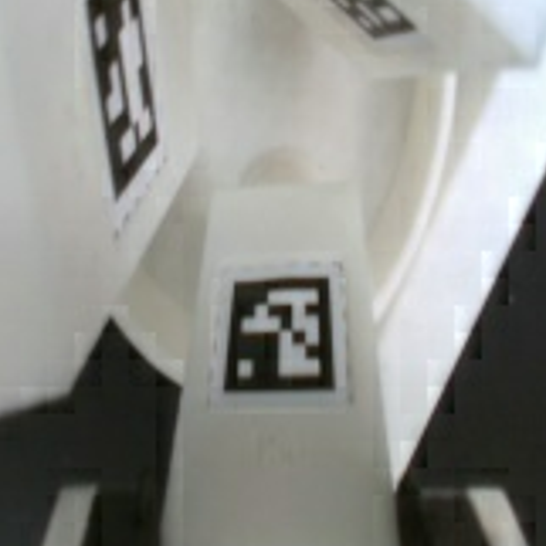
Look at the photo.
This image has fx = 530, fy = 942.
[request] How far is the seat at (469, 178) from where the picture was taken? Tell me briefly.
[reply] 13.8 cm.
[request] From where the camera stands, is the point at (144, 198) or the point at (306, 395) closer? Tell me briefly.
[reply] Looks like the point at (306, 395).
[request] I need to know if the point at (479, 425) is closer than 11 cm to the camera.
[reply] No.
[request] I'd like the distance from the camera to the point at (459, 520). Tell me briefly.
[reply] Roughly 7.3 cm.
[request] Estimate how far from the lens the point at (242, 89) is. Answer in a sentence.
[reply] It's roughly 15.0 cm from the lens.
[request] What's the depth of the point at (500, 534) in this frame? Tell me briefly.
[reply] 7.2 cm, roughly.
